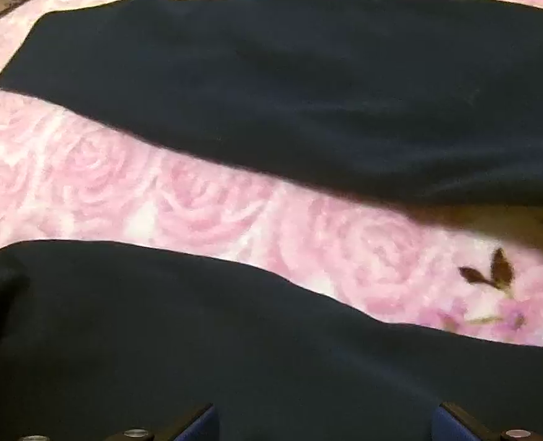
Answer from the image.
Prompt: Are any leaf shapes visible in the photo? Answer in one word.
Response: Yes

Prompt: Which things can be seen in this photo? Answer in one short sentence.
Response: Dark cloth that looks like a garment lies on pink floral fabric, with gripper parts at the bottom edge.

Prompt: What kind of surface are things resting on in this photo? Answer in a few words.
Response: Pink rose-patterned fabric

Prompt: What's the camera depth reading for point (332, 162)? Measure in cm. Roughly is fine.
Response: 28

Prompt: What depth would a depth sensor at the camera report for the pink rose-patterned bed located at (174, 204)? Measure in cm. Roughly is fine.
Response: 31

Prompt: Distance between the dark trousers located at (386, 107) and the pink rose-patterned bed located at (174, 204) please
Measure in cm. Roughly is fine.
Response: 15

Prompt: Is the dark trousers located at (386, 107) less than 50 centimeters out from the lens? True or false?
Response: True.

